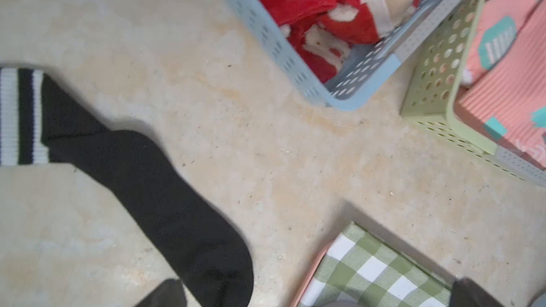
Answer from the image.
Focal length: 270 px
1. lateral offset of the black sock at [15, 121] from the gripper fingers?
left 22 centimeters
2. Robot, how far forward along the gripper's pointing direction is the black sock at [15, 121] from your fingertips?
13 centimeters
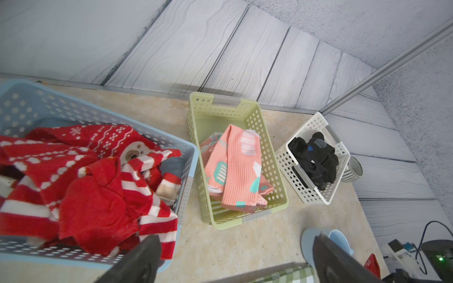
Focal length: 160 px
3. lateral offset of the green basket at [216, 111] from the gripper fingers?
left 4 centimeters
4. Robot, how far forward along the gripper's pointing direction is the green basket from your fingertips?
38 centimeters
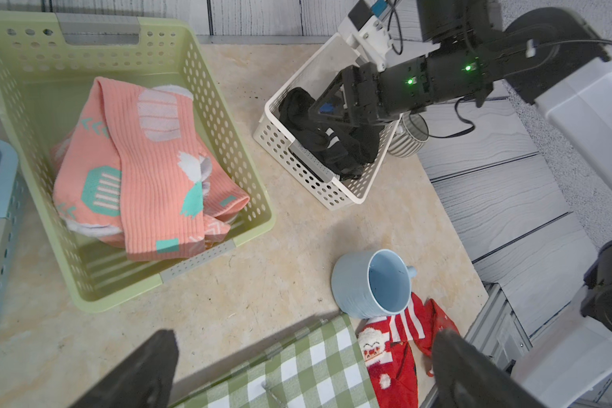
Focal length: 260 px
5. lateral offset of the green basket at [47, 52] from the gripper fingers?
left 28 centimeters
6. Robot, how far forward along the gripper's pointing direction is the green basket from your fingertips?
27 centimeters
